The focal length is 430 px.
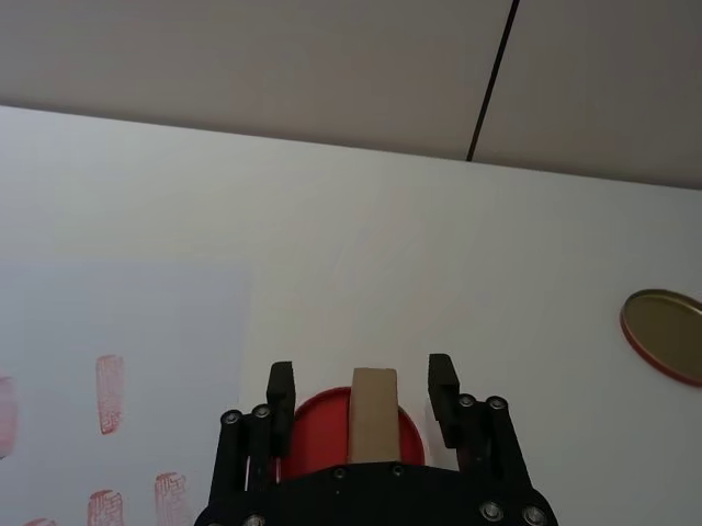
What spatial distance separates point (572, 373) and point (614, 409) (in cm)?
3.2

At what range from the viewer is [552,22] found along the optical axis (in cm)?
33.0

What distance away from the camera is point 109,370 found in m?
0.256

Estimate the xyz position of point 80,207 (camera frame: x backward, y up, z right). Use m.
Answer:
(-0.328, 0.043, -0.209)

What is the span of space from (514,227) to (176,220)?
27.4 centimetres

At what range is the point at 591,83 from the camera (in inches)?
14.04

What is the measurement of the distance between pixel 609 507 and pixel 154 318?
29.2cm

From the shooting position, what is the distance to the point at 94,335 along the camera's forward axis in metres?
0.269

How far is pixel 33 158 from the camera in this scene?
354mm

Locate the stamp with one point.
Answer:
[373, 411]

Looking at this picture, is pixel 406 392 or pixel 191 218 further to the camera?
pixel 191 218

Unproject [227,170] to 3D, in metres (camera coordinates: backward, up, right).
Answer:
(-0.368, 0.079, -0.107)

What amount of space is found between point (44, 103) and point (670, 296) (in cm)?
57.1

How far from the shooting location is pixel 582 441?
10.08 inches

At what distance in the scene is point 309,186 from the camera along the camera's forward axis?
1.198 feet

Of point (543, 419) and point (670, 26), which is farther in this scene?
point (670, 26)

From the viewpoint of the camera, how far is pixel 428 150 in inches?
16.02

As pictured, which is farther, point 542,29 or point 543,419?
point 542,29
